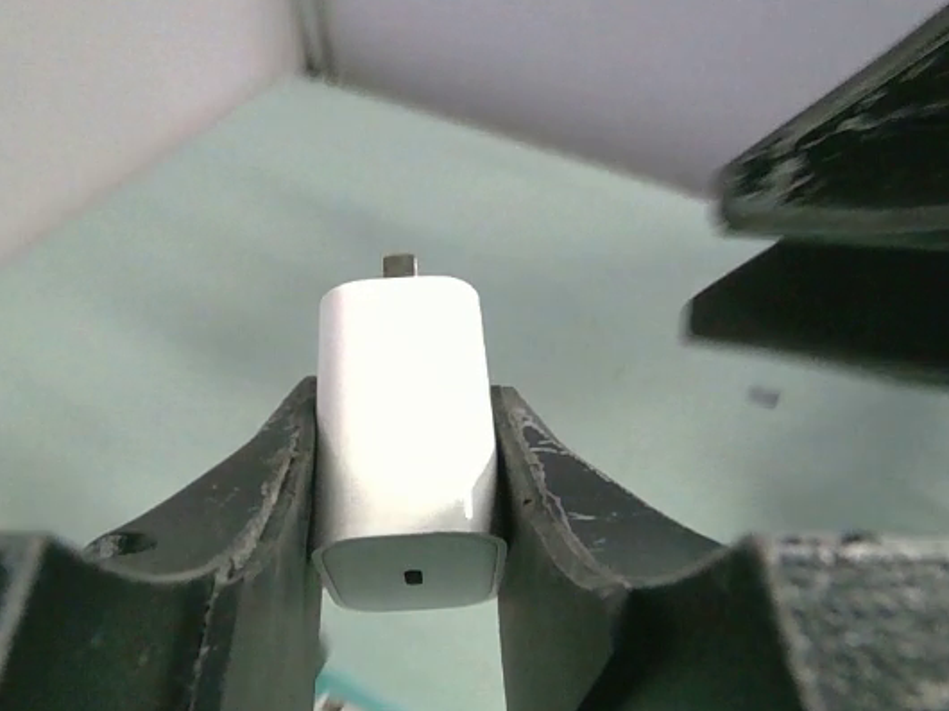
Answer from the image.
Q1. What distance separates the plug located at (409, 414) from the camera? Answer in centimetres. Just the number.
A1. 11.4

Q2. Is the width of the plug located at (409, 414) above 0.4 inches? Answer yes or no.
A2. yes

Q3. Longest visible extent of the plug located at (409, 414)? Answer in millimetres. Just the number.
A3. 58

